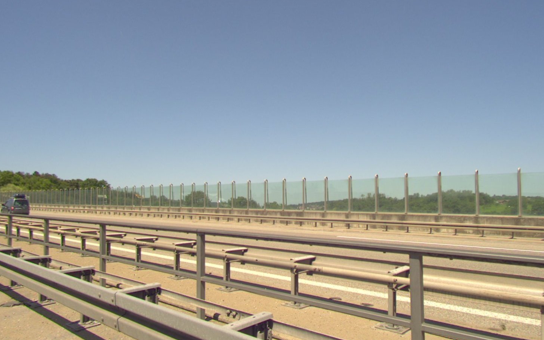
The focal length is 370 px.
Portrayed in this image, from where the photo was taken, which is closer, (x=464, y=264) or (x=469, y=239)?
(x=464, y=264)

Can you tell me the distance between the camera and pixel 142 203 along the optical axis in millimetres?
44470

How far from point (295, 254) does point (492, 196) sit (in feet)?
47.9

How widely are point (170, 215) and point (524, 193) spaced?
2989 cm

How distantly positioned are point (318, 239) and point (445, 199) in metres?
9.21

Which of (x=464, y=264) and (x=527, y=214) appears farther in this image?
(x=527, y=214)

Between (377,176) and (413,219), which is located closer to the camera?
(413,219)

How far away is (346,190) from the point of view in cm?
2624

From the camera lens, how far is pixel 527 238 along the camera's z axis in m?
18.6

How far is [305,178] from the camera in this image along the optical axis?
28940 mm

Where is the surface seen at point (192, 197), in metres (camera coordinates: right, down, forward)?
(-8.06, 2.74, 37.79)

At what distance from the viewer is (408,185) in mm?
23399

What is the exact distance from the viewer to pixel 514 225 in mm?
19503

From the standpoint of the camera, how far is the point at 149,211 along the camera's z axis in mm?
42772

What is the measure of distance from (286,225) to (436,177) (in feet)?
37.5

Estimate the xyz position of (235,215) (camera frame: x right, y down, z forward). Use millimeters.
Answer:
(-3233, 3966, 33195)

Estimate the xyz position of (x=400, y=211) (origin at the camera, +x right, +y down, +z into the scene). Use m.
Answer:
(8.08, 2.58, 23.63)

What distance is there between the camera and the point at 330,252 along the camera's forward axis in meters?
12.0

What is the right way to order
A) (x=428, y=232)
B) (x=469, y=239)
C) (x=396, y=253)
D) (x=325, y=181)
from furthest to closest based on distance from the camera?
(x=325, y=181) > (x=428, y=232) > (x=469, y=239) > (x=396, y=253)

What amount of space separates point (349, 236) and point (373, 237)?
4.24ft

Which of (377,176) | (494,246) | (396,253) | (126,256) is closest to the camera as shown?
(126,256)

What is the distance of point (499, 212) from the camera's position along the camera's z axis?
66.3 ft

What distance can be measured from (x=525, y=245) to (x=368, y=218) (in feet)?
31.6
